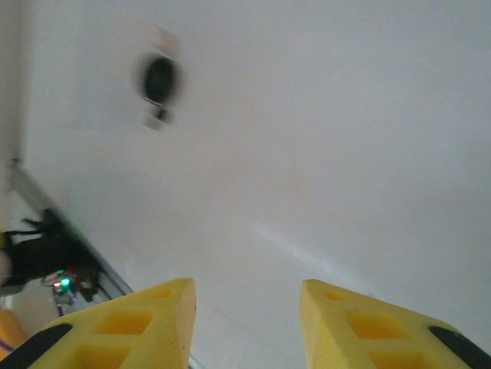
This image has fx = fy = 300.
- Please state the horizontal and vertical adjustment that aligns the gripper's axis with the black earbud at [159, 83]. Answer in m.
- The gripper should go 0.086 m left and 0.028 m up.
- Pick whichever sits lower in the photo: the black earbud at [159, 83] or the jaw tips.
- In the photo, the jaw tips appear lower than the black earbud at [159, 83].
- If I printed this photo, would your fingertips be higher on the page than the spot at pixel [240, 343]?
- Yes.
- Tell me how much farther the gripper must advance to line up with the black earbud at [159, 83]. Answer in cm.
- Approximately 23.7 cm.
